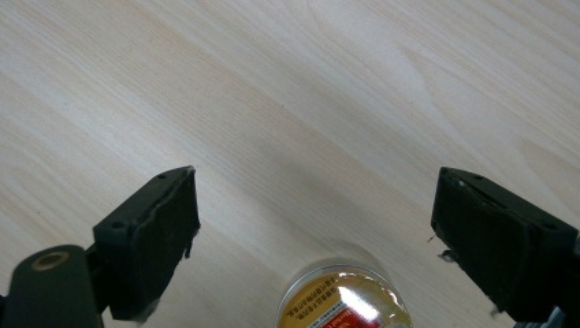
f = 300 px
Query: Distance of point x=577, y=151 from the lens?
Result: 170 mm
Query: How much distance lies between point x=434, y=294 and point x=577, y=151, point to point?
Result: 117 mm
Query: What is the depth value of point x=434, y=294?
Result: 169 mm
